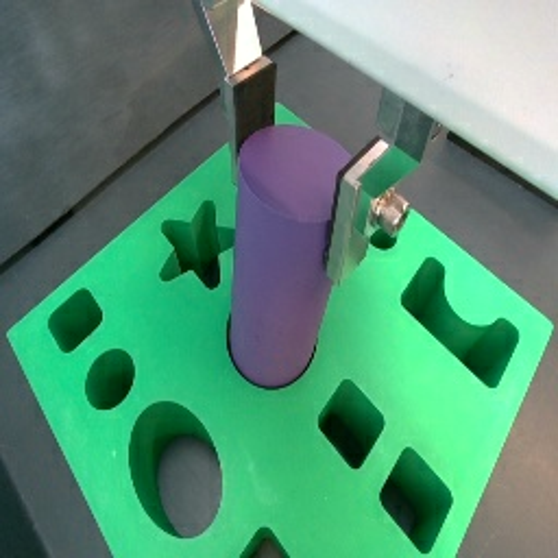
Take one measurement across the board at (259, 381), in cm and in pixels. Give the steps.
True span ≈ 26.0 cm
Edges: (39, 307), (495, 462)
Span in pixels = √((495 − 39)² + (462 − 307)²) = 482 px
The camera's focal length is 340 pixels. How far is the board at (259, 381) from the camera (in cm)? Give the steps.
Distance from the camera = focal length × true span / span in pixels = 340 × 26.0 / 482 = 18.3 cm
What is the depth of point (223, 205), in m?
0.239
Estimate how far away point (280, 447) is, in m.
0.170
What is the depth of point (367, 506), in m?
0.159
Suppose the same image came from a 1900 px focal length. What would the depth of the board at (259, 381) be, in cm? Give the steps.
Distance from the camera = focal length × true span / span in pixels = 1900 × 26.0 / 482 = 102.5 cm
